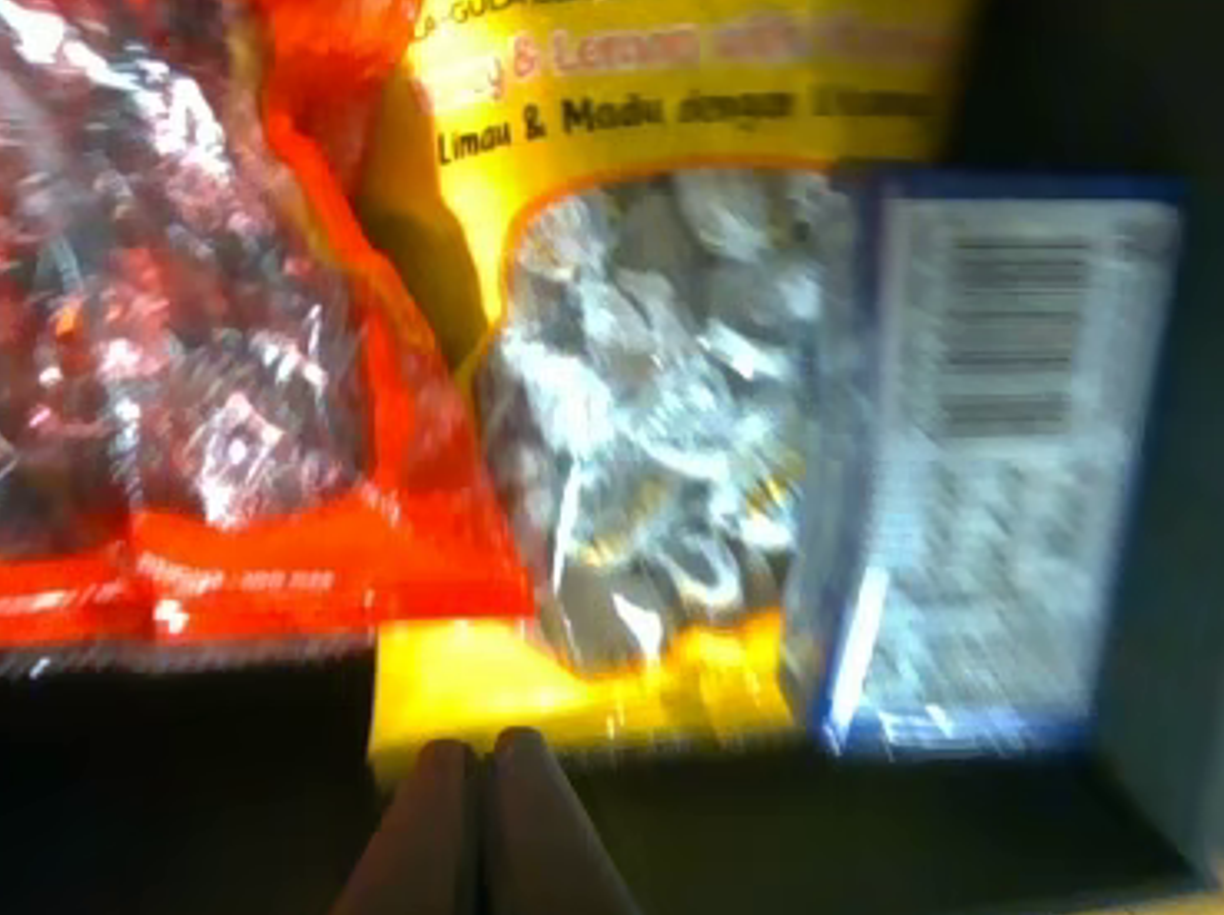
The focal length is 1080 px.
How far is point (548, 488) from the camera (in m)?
0.162
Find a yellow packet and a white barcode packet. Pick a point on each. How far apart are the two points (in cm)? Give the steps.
Yellow packet: at (711, 38), depth ≈ 14.1 cm
White barcode packet: at (1000, 293), depth ≈ 12.6 cm
Difference across the image ≈ 4.7 cm
Depth difference = 14.1 - 12.6 = 1.5 cm
Straight-line distance = √(difference across the image² + depth difference²) = √(4.7² + 1.5²) = 4.9 cm
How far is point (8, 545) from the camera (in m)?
0.139
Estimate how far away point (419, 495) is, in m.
0.147
